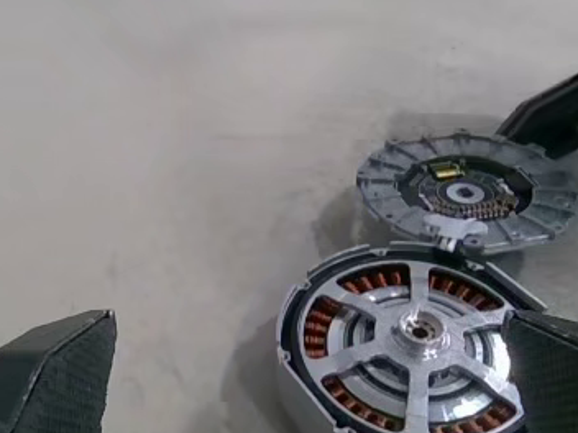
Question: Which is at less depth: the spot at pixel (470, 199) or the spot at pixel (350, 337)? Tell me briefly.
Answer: The spot at pixel (350, 337), I think.

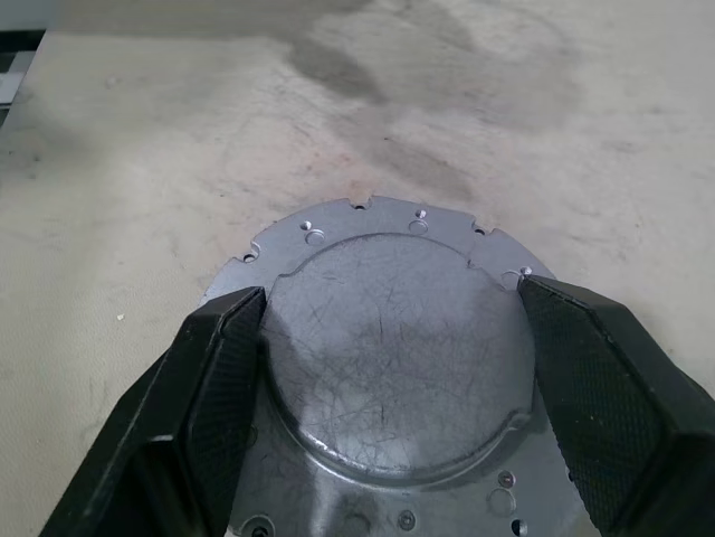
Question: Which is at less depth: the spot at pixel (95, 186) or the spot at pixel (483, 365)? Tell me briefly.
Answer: The spot at pixel (483, 365), I think.

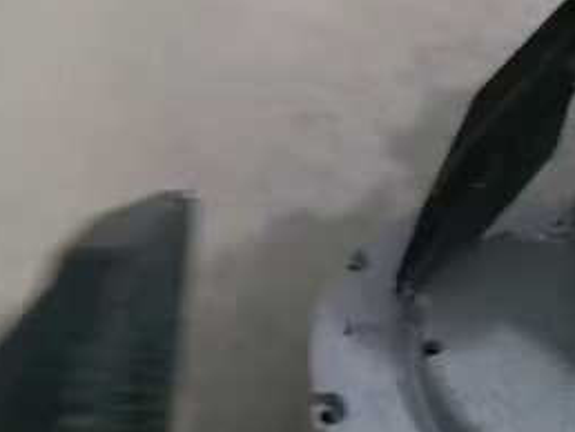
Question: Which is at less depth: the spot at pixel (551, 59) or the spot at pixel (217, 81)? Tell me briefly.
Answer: The spot at pixel (551, 59), I think.

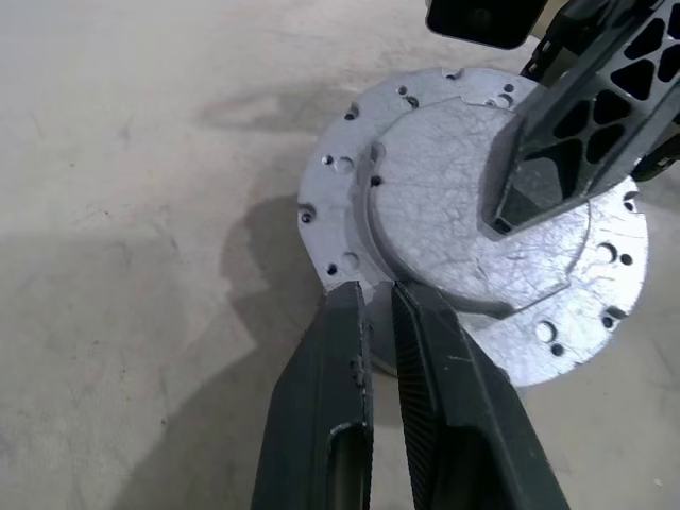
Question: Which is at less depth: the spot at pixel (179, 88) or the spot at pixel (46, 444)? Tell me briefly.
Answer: The spot at pixel (46, 444), I think.

